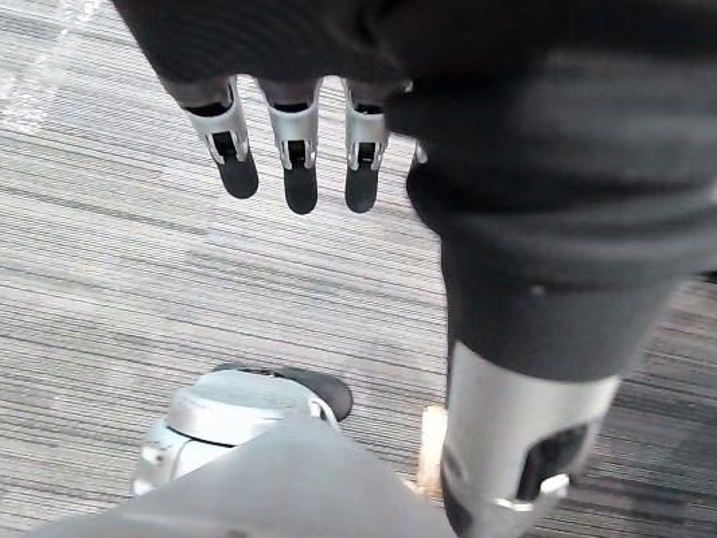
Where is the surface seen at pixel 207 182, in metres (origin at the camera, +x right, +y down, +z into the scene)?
(-0.213, -0.121, 0.578)

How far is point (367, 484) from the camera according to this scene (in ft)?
0.558

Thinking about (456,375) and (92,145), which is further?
(92,145)

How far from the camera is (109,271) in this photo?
527mm

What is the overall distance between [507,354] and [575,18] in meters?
0.044

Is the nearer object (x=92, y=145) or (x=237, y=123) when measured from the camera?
(x=237, y=123)

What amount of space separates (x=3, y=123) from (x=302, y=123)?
25.15 inches

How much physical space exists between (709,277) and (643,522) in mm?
370

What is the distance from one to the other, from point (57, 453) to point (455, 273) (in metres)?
0.589

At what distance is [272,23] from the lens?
0.231 feet

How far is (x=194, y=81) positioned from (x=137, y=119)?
0.595 m

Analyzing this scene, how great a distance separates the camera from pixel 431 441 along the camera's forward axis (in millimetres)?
502

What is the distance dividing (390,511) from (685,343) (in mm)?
639

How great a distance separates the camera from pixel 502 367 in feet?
0.217

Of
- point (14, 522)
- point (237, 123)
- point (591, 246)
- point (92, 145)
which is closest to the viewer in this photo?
point (591, 246)

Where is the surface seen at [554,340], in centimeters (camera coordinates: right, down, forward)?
(2.9, 1.1, 6.1)

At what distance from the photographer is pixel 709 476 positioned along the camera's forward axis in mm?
547

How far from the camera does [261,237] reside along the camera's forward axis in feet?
1.848

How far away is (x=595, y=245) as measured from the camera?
5.3 cm

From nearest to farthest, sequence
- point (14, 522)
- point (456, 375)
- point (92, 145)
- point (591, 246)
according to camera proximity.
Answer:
point (591, 246)
point (456, 375)
point (14, 522)
point (92, 145)

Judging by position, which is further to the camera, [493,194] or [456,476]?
[456,476]

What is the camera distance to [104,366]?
1.621 ft

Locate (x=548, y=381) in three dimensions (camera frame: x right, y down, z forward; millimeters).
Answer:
(30, 18, 64)
